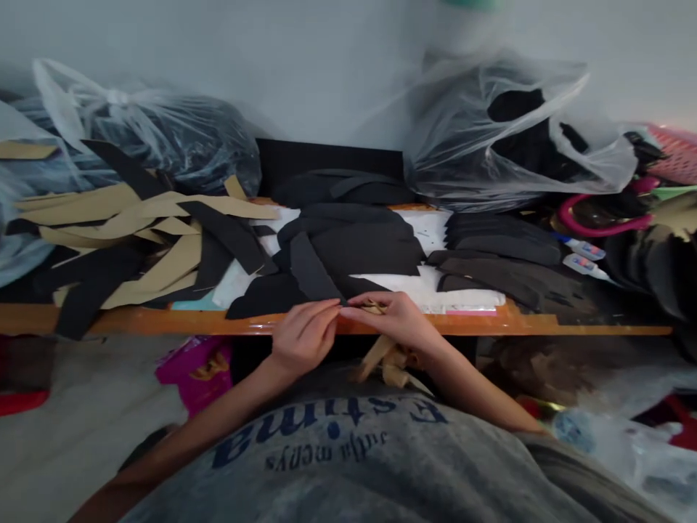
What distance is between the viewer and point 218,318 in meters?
0.384

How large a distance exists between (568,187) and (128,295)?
0.701 m

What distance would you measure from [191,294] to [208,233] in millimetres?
138

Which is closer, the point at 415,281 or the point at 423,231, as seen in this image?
the point at 415,281

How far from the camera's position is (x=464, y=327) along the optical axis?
1.211ft

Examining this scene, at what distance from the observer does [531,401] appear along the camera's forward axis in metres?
0.698

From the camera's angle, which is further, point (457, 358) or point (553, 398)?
point (553, 398)

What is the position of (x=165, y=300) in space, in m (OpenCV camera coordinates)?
(-0.288, 0.082, 0.393)

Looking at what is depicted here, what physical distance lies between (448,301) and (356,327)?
0.175 meters

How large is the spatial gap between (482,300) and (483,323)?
56 mm

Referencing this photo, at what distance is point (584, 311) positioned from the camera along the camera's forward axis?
1.298 feet

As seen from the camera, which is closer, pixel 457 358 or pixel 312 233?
pixel 457 358

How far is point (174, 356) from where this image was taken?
854mm

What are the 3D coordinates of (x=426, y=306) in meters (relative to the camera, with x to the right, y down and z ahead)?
(0.138, 0.105, 0.392)

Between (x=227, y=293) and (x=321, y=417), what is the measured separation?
286 mm

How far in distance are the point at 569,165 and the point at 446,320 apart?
435 mm

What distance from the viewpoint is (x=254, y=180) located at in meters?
0.471

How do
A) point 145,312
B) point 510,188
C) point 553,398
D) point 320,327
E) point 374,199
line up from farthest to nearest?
point 553,398 > point 374,199 > point 145,312 > point 510,188 > point 320,327

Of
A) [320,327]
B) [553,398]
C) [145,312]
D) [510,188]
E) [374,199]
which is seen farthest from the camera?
[553,398]

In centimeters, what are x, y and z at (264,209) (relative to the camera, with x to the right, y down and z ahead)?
(-16.3, -13.5, 46.6)

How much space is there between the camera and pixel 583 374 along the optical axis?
0.832 m

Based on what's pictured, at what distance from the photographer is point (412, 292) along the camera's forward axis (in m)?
0.404

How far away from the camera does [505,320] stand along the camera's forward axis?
38.1 centimetres
